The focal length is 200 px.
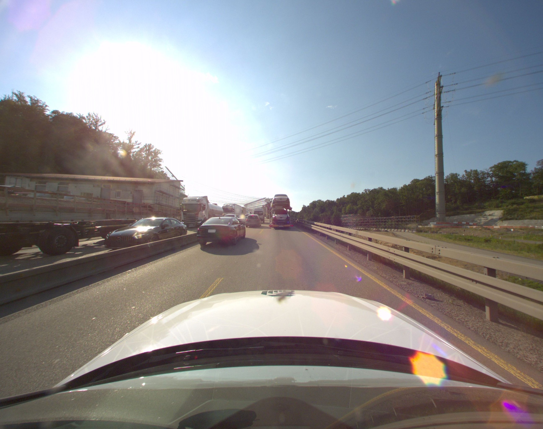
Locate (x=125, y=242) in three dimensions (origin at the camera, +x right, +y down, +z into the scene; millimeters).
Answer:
(-6391, 1243, 8665)

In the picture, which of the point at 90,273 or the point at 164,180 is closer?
the point at 90,273

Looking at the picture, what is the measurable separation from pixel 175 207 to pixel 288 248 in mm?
36097

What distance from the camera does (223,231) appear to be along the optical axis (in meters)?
9.50

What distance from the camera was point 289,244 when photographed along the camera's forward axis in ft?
34.1

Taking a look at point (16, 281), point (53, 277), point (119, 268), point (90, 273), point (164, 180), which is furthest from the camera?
point (164, 180)

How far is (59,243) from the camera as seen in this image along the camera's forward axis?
8.04 metres

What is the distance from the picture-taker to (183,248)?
377 inches

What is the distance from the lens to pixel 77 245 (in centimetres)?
875

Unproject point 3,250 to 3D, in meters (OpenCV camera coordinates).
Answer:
(-10.42, 1.42, 7.78)

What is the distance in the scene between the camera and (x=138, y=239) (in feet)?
28.9

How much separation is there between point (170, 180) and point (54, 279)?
39196 mm

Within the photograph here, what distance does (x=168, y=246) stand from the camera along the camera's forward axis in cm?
895

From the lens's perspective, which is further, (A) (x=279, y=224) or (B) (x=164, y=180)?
(B) (x=164, y=180)

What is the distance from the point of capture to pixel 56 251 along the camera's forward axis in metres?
7.83

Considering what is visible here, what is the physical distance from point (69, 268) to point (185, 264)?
2.57 metres

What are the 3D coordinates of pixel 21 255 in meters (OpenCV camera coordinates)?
(-9.74, 1.61, 7.81)

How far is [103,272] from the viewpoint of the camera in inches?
216

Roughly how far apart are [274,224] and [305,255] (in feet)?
44.2

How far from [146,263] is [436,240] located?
82233 millimetres

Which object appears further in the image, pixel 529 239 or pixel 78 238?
pixel 529 239

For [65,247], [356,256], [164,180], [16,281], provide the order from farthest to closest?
1. [164,180]
2. [65,247]
3. [356,256]
4. [16,281]

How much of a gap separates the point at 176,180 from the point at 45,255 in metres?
36.8
